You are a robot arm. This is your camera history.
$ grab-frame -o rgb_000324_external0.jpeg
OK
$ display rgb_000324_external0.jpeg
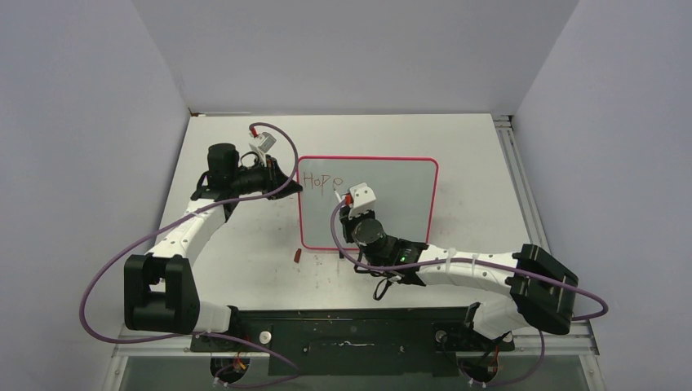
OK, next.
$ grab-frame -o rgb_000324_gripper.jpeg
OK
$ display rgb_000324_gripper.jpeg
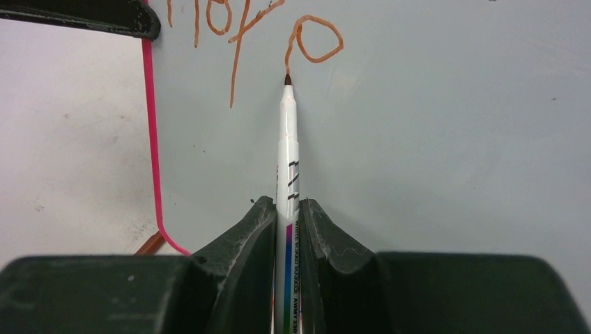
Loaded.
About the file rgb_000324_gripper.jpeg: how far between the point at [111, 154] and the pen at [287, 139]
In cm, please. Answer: Somewhere around 29.0cm.
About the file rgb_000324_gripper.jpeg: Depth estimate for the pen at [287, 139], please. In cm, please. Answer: Its depth is about 14.1cm.
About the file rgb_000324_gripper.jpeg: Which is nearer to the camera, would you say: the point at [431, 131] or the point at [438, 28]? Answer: The point at [438, 28], by the look of it.
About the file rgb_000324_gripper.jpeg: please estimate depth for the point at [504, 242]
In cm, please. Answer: It's roughly 15.0cm from the lens.
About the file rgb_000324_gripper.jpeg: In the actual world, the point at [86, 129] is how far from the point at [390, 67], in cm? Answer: I'd say 37.0cm.
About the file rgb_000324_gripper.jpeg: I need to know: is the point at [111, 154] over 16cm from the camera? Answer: yes
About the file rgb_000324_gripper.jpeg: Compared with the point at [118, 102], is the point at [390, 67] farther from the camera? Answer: no
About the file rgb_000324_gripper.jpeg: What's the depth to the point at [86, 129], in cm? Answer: 36.0cm or so.
